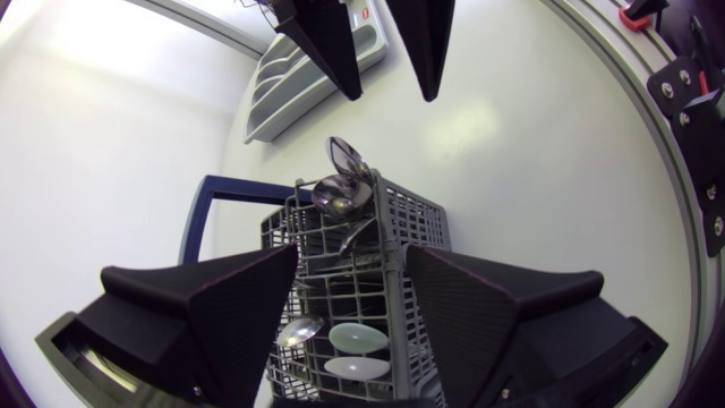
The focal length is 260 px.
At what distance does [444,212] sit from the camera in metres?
0.245

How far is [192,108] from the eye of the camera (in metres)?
0.765

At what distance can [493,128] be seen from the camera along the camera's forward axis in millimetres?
229

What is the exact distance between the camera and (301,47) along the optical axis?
0.536 feet

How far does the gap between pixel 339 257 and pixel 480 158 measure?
6.72 inches

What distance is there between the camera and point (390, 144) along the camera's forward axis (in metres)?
0.317

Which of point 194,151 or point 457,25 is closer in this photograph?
point 457,25

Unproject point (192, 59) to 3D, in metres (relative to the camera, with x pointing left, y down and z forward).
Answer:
(0.662, -0.520, 0.821)

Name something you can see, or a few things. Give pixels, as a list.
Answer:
- light grey divided drawer tray [283,102]

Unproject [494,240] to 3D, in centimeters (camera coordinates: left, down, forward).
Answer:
(-13.0, 5.1, 20.5)

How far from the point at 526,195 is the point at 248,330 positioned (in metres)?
0.232

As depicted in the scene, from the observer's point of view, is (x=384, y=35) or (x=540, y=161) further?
(x=384, y=35)

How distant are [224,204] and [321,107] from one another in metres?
0.422

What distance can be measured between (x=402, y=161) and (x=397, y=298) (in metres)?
0.190

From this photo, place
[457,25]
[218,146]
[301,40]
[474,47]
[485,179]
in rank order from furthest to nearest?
1. [218,146]
2. [457,25]
3. [474,47]
4. [485,179]
5. [301,40]

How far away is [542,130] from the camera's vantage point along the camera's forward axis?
192 millimetres

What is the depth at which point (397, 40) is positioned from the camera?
354mm

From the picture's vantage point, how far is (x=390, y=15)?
0.383 metres
